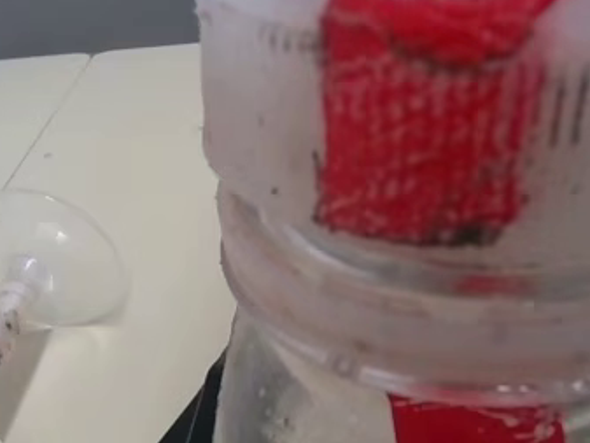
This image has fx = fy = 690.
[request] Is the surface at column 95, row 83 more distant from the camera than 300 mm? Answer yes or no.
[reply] Yes.
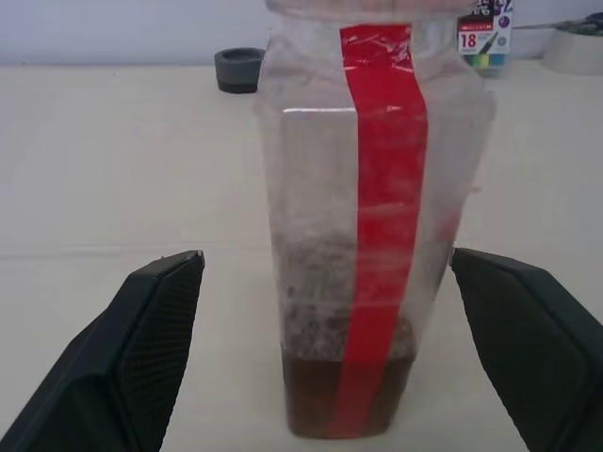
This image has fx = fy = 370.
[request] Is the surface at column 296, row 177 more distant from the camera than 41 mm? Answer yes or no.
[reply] Yes.
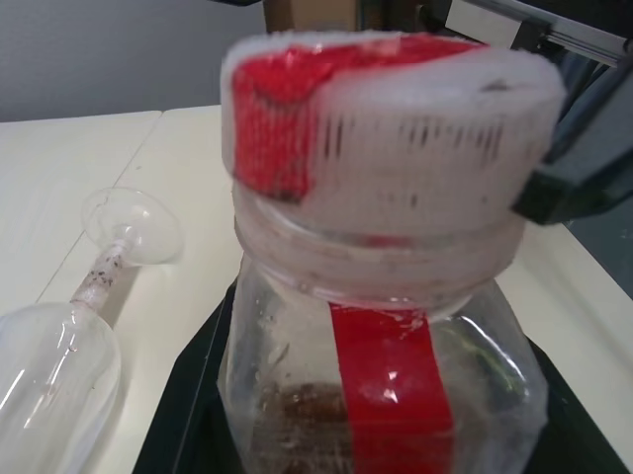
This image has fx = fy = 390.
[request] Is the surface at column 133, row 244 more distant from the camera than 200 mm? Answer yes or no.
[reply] Yes.
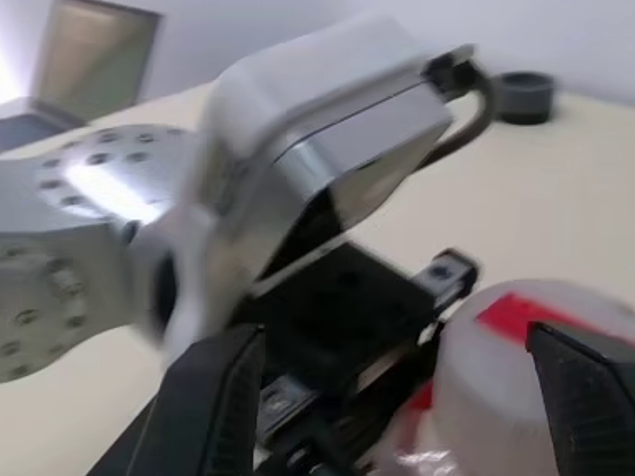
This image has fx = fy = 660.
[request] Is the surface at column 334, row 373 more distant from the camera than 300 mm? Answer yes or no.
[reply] No.
